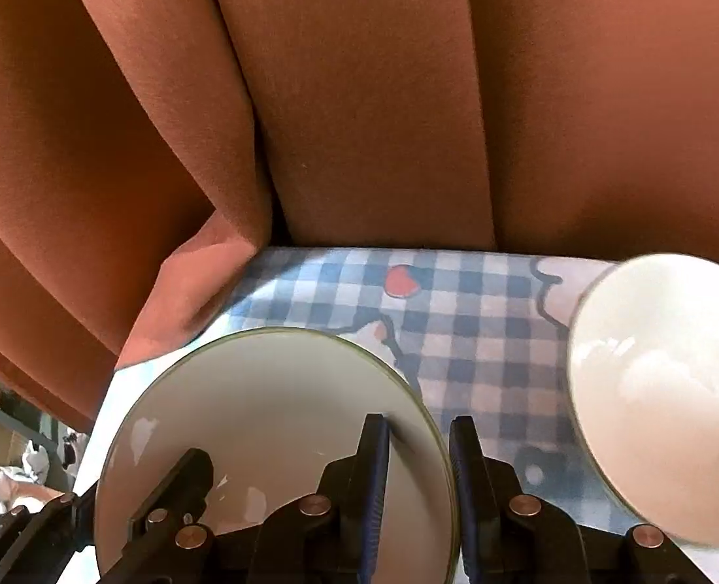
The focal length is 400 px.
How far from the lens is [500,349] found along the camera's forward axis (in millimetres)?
206

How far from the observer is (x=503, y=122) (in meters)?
0.173

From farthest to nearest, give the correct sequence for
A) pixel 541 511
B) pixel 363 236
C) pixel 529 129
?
pixel 363 236
pixel 529 129
pixel 541 511

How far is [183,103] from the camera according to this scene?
5.59 inches

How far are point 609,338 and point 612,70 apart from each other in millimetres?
118

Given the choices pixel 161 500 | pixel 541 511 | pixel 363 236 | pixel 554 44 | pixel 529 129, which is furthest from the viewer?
pixel 363 236

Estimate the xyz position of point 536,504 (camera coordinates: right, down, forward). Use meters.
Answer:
(0.036, 0.044, 0.069)

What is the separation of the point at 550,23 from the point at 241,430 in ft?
0.655

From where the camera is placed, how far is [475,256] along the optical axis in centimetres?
24.6

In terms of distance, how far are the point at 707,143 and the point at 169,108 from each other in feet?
0.825

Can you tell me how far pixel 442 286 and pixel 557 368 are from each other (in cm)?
8.4

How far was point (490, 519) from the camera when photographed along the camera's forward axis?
6.7cm

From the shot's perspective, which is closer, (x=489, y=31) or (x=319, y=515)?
(x=319, y=515)

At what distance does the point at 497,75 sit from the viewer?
6.00 inches

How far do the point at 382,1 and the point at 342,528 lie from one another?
16.4 centimetres

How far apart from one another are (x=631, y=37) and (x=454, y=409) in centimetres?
19.6

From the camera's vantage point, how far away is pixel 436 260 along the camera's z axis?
0.250m

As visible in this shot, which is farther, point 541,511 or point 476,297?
point 476,297

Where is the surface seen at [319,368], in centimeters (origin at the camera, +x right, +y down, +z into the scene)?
(-1.3, 2.4, 12.6)

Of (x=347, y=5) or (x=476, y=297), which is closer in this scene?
(x=347, y=5)

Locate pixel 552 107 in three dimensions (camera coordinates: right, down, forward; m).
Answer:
(0.086, -0.088, 0.158)

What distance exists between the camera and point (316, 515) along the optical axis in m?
0.071

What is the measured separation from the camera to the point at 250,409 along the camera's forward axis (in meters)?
0.137
